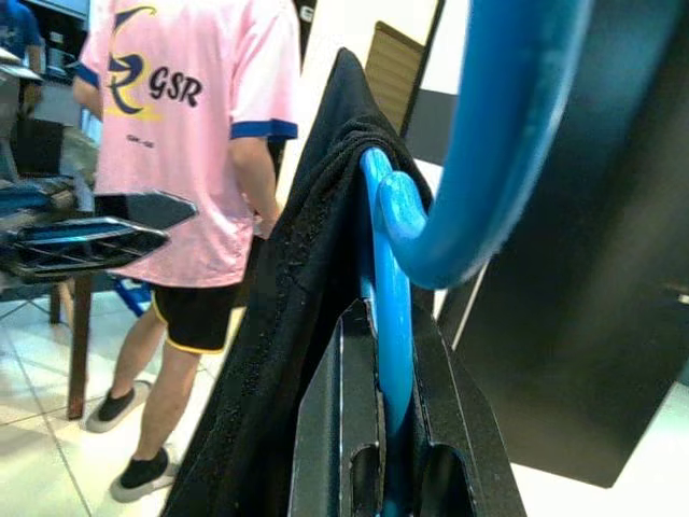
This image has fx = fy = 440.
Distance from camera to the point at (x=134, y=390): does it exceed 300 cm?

no

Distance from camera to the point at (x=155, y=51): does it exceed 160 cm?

no

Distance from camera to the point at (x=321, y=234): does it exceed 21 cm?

no

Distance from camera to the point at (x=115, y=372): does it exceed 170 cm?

no

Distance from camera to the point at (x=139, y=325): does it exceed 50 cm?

yes

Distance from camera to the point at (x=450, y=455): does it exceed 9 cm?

no

